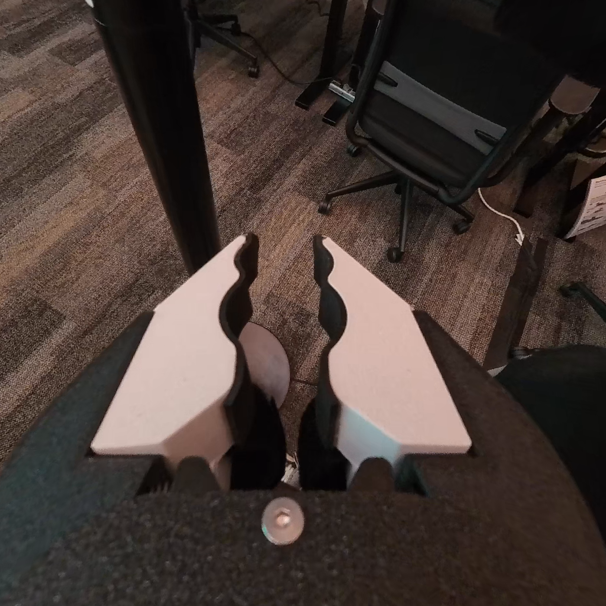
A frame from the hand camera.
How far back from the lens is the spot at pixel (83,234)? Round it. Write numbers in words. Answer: one hundred thirty-six centimetres
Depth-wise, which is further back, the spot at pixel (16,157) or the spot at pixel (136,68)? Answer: the spot at pixel (16,157)
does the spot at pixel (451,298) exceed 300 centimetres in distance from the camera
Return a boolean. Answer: false
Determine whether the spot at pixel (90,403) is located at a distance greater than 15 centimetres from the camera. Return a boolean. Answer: false
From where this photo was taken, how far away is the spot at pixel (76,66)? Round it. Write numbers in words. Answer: one hundred seventy centimetres
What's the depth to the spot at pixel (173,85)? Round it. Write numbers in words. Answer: twenty-one centimetres
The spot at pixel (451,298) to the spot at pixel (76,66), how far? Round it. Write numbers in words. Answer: two hundred twenty centimetres
